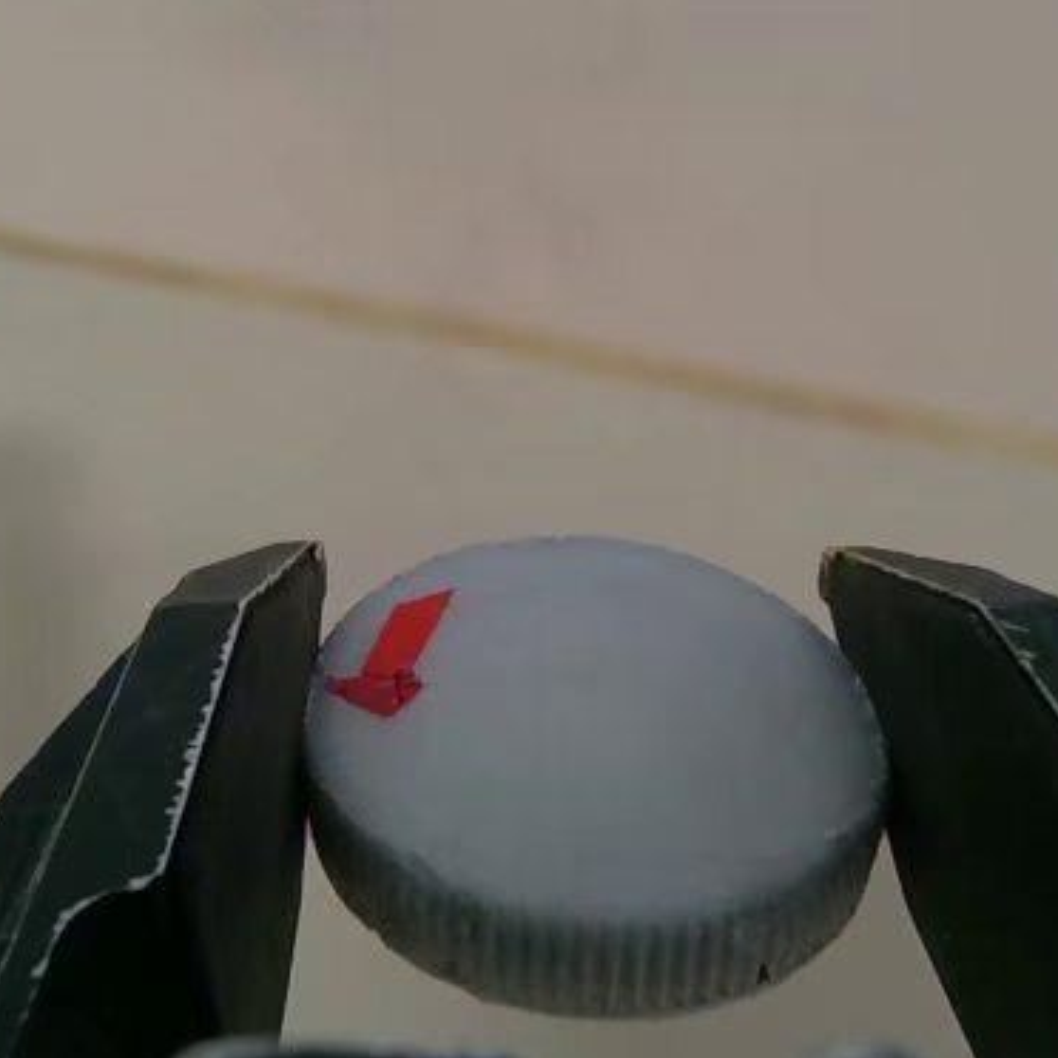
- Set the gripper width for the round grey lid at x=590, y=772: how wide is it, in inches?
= 1.7
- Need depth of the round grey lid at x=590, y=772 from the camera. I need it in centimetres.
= 8.1
